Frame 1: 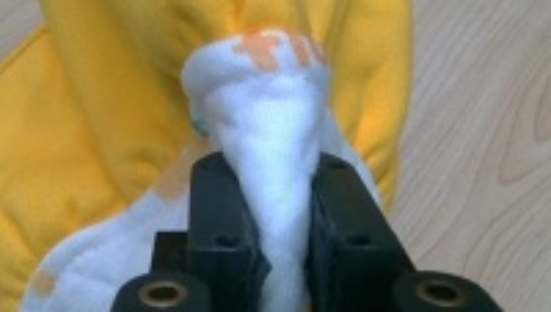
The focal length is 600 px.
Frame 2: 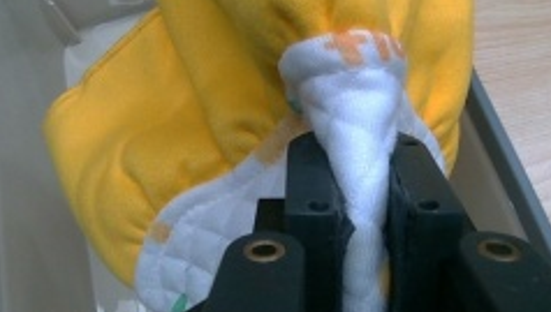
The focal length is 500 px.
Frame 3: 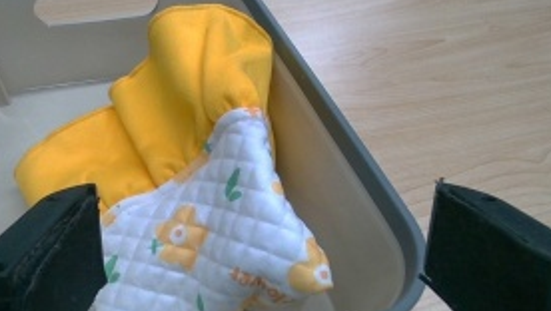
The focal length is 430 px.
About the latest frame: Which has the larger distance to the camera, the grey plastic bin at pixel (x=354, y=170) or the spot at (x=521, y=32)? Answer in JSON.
{"value": "spot at (x=521, y=32)"}
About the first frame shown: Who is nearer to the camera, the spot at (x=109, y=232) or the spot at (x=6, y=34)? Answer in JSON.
{"value": "spot at (x=109, y=232)"}
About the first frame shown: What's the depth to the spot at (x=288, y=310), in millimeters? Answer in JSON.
{"value_mm": 87}
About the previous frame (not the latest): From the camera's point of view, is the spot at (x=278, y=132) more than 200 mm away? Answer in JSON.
{"value": false}
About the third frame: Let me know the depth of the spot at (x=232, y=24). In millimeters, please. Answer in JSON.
{"value_mm": 239}
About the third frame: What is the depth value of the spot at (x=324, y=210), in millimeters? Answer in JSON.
{"value_mm": 236}
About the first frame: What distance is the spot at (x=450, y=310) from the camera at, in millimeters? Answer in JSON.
{"value_mm": 71}
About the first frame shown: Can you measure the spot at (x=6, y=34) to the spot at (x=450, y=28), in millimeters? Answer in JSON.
{"value_mm": 213}
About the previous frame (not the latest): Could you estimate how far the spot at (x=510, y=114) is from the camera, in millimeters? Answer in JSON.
{"value_mm": 279}
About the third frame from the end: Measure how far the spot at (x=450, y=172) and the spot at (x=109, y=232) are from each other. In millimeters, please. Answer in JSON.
{"value_mm": 182}
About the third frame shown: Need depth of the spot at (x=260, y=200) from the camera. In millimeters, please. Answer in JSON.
{"value_mm": 181}
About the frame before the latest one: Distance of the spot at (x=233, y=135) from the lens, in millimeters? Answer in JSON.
{"value_mm": 132}
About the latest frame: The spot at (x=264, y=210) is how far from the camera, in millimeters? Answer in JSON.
{"value_mm": 179}
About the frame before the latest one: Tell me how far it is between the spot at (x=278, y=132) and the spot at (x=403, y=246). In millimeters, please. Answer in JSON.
{"value_mm": 49}
